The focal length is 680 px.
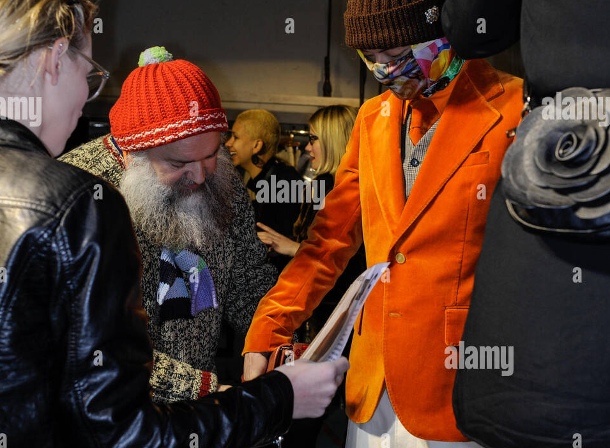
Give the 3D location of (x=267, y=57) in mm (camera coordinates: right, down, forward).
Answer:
(-415, -1833, 7486)

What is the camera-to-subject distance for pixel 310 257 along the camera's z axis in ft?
6.40

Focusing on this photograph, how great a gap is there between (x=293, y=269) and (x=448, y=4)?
877 millimetres

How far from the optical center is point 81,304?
1028 millimetres

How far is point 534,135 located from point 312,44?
6825mm

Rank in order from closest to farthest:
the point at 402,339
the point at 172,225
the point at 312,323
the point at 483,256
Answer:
1. the point at 483,256
2. the point at 402,339
3. the point at 172,225
4. the point at 312,323

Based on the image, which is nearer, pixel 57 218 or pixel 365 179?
pixel 57 218

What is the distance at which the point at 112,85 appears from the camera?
6.86 m

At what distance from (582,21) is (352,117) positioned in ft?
11.3

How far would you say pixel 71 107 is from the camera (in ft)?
4.08

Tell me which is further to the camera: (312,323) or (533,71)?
(312,323)

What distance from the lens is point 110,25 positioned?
7122mm

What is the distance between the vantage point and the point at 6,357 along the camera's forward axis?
1.00 metres

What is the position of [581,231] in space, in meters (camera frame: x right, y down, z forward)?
(0.40, 0.01, 0.99)

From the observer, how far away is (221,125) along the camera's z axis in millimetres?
2211

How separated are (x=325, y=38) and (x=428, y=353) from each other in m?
6.43

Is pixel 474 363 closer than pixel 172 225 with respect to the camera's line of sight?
Yes

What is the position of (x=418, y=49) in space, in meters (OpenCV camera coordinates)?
(0.29, -0.44, 1.74)

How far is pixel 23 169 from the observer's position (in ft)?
3.46

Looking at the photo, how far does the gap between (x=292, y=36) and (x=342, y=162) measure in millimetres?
5839

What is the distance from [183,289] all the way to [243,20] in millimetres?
5919

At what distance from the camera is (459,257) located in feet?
5.37

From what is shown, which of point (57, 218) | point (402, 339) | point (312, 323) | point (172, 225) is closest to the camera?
point (57, 218)
